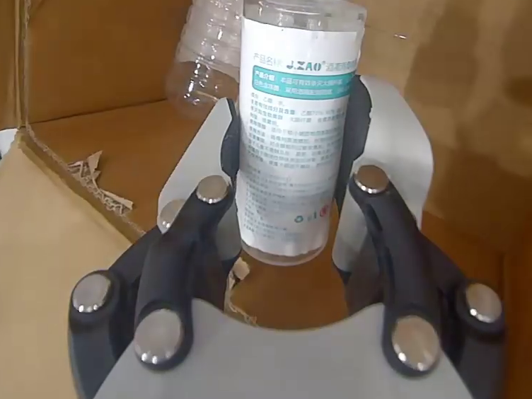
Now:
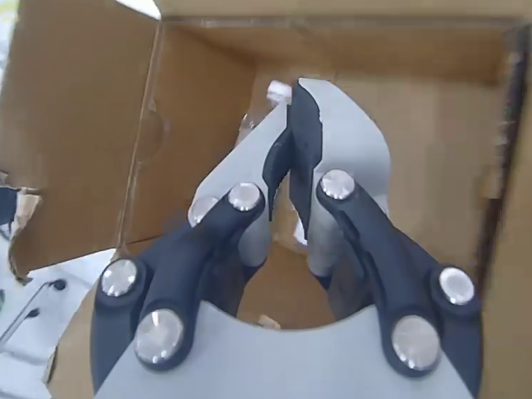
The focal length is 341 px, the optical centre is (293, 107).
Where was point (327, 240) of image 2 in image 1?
on the gripper
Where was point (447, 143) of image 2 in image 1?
out of view
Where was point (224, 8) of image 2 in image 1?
out of view
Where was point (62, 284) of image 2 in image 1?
hidden
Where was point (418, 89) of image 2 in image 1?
out of view
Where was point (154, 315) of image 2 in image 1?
on the gripper
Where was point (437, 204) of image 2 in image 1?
[517, 90]
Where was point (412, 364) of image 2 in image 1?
on the gripper
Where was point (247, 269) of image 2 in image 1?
on the gripper
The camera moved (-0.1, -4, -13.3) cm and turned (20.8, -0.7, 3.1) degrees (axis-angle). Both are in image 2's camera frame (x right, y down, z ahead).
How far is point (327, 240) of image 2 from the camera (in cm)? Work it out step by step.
Same point in image 1: it moves with the camera, so can't triangulate
Estimated depth ≈ 8.7 cm
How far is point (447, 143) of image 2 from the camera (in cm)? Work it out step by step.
Same point in image 1: out of view, so can't triangulate
Estimated depth ≈ 32.0 cm
